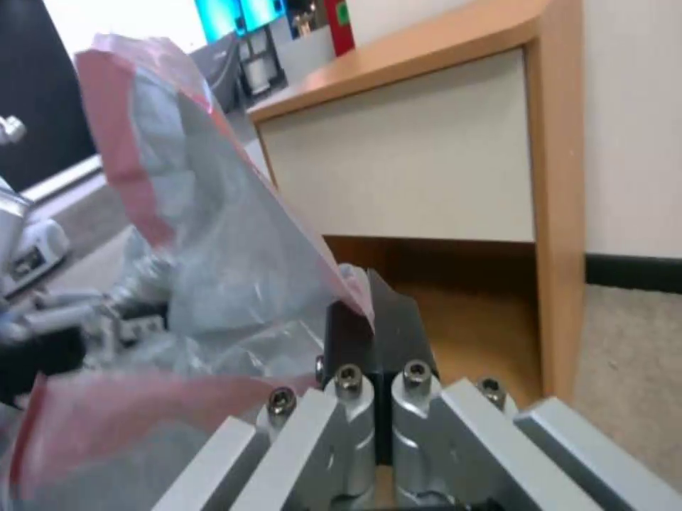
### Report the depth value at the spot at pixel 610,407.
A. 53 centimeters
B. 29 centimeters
A

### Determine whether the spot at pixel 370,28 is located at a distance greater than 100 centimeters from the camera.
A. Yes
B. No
B

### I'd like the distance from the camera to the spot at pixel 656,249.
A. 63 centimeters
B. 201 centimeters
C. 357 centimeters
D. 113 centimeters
A

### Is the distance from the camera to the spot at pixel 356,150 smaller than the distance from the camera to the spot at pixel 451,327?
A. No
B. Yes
B

